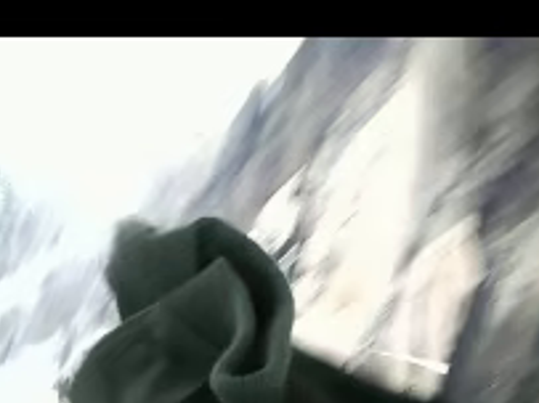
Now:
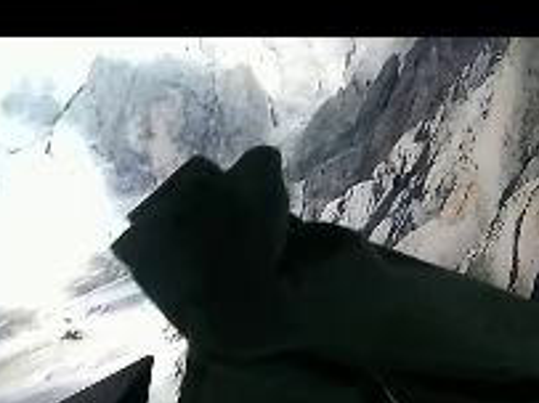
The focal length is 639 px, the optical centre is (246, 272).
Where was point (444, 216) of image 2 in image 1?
[334, 298]
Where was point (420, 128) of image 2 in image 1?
[291, 194]
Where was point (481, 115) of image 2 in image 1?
[366, 171]
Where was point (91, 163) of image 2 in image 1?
out of view
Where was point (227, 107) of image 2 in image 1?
[16, 191]
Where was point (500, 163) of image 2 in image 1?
[394, 226]
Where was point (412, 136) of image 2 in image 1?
[282, 205]
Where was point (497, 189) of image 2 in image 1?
[395, 258]
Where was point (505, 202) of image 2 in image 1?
[406, 273]
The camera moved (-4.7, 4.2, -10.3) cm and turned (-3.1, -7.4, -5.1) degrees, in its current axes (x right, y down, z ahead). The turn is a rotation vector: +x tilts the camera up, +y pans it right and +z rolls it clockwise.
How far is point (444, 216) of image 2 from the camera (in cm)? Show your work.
Same point in image 1: (334, 298)
Lens distortion: small
Without the rotation = (334, 298) rotated by (3.1, 7.4, 5.1) degrees = (419, 275)
Disparity in y = 275 - 216 = 59 px
Pixels from centre = 275 - 272 = 3 px
Depth = (focal length * move down - pixels from centre * move ahead) / disparity = (639 * 4.2 - 3 * (-10.3)) / 59 = (2683.8 - (-30.9)) / 59 = 2714.7 / 59 = 46.0 cm
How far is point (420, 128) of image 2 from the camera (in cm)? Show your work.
Same point in image 1: (291, 194)
Lens distortion: small
Without the rotation = (291, 194) rotated by (3.1, 7.4, 5.1) degrees = (384, 165)
Disparity in y = 165 - 128 = 37 px
Pixels from centre = 165 - 272 = -107 px
Depth = (focal length * move down - pixels from centre * move ahead) / disparity = (639 * 4.2 - (-107) * (-10.3)) / 37 = (2683.8 - 1102.1) / 37 = 1581.7 / 37 = 42.7 cm
